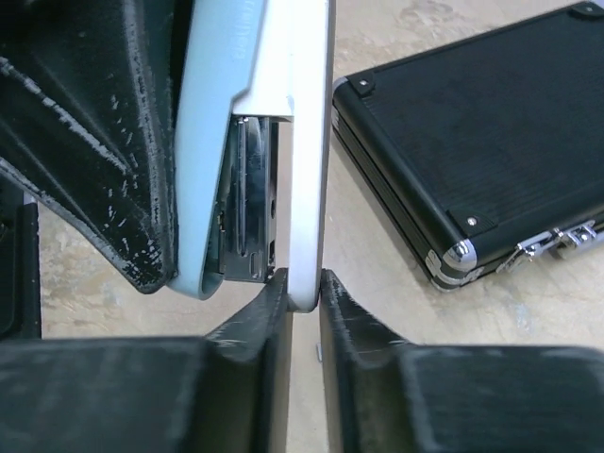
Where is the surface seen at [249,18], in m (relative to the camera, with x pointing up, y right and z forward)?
(0.057, -0.016, 0.098)

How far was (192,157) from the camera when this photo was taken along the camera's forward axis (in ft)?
0.347

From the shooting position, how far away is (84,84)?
98 millimetres

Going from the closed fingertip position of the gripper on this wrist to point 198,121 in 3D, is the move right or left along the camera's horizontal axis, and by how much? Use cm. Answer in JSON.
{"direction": "left", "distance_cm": 3.0}

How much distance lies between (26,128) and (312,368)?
220mm

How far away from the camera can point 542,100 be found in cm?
30.5

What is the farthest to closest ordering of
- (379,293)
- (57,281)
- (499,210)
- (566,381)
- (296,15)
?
(57,281)
(379,293)
(499,210)
(296,15)
(566,381)

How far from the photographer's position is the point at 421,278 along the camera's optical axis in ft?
0.965

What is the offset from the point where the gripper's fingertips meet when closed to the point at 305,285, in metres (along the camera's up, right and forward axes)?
(0.002, 0.000, -0.038)

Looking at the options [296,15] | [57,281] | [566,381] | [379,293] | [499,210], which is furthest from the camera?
[57,281]

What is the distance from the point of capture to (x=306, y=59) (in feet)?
0.320

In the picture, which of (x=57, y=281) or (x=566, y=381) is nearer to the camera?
(x=566, y=381)

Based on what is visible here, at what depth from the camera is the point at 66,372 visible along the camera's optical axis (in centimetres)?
3.3

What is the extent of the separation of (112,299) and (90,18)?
25.4 cm

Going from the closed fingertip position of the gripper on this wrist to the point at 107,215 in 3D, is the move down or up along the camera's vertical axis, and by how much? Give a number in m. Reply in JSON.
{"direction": "up", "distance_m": 0.023}

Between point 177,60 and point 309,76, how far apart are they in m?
0.037

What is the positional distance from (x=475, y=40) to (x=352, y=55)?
0.148m

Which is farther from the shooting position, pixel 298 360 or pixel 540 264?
pixel 540 264

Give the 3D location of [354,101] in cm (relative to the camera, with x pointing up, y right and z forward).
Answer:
(11.1, 3.8, 31.6)

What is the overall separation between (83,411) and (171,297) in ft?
0.932

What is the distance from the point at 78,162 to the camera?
4.04 inches

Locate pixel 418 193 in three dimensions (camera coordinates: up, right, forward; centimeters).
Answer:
(2.7, 7.8, 26.5)

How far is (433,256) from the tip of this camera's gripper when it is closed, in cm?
14.2

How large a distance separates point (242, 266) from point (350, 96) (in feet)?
0.801

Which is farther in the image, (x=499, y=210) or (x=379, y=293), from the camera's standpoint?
(x=379, y=293)

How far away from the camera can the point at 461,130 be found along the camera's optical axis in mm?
292

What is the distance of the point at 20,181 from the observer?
101mm
